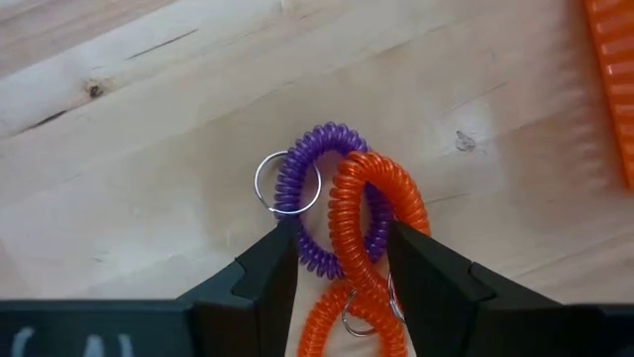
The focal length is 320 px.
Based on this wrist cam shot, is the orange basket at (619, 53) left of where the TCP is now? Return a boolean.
False
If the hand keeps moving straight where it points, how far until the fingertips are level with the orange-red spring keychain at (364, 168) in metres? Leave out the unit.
0.012
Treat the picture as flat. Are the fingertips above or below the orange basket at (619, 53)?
Below
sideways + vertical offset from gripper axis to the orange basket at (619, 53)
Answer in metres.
right by 0.087 and up by 0.059
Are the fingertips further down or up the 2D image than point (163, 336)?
Up
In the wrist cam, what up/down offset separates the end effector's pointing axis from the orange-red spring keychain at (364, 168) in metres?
up by 0.021
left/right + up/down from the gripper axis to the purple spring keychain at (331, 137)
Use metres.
left by 0.006 and up by 0.030
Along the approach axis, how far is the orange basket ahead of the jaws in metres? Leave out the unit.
0.015
